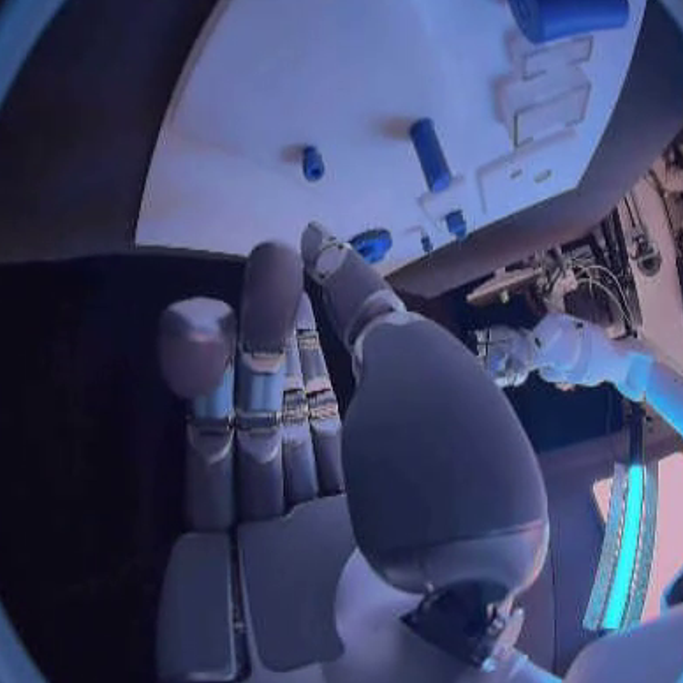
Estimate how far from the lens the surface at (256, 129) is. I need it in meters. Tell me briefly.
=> 0.110 meters.
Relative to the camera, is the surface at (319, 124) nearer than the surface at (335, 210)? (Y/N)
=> Y
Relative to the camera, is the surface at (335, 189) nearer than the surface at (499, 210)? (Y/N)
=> Y
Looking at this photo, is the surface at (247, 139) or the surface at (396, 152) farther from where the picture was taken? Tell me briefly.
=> the surface at (396, 152)
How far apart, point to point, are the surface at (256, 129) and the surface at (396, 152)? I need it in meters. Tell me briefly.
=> I'd say 0.102 meters.
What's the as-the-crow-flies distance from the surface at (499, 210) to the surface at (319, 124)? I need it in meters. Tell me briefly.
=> ~0.287 meters
